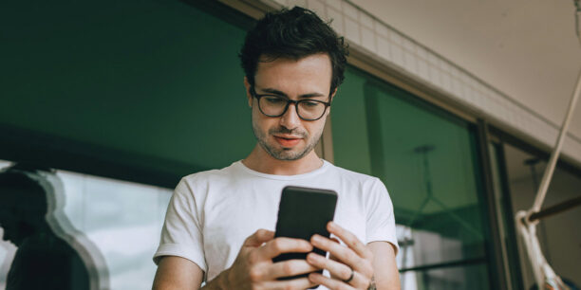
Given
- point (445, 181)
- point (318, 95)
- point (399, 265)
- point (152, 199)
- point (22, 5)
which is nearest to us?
point (318, 95)

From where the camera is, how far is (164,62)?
1.33 meters

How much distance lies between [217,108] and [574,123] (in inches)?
116

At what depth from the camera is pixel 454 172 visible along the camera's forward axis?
7.93 ft

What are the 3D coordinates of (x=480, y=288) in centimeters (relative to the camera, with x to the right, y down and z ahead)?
(94, 71, 230)

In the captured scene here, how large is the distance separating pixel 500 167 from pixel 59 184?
8.19ft

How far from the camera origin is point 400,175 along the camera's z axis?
2037 mm

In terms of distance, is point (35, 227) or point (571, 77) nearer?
point (35, 227)

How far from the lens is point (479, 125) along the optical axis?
263 centimetres

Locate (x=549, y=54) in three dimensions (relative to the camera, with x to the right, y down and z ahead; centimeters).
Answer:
(132, -46, 238)

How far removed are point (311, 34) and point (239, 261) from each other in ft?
1.55

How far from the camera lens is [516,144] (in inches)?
119

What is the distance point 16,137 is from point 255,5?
2.80ft

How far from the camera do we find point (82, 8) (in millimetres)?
1179

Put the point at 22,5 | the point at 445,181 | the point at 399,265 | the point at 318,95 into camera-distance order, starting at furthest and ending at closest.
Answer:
the point at 445,181
the point at 399,265
the point at 22,5
the point at 318,95

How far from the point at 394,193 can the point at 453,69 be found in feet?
2.93

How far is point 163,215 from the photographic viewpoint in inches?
50.5

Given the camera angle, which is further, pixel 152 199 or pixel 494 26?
pixel 494 26

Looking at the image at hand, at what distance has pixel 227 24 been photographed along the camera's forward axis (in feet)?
5.01

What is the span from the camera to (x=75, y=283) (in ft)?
3.53

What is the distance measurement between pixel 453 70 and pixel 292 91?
72.6 inches

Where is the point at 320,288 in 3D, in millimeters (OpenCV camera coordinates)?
(53, 254, 827)

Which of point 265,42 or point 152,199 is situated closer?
point 265,42
